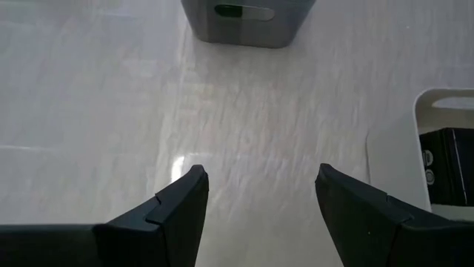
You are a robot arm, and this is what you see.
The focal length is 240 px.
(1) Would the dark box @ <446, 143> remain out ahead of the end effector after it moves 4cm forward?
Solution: yep
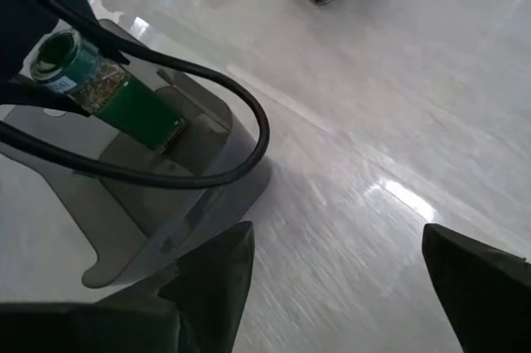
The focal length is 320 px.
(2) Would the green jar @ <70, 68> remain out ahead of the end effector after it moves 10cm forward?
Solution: yep
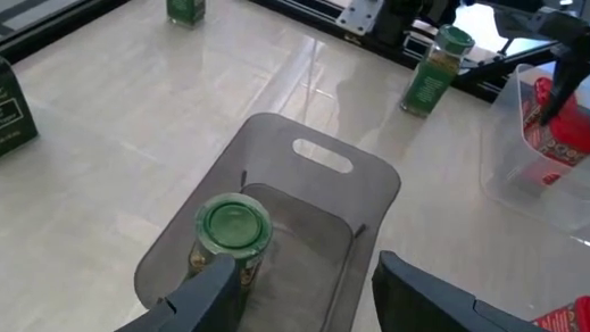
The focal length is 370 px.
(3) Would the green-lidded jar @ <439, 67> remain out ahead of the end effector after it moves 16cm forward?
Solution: yep
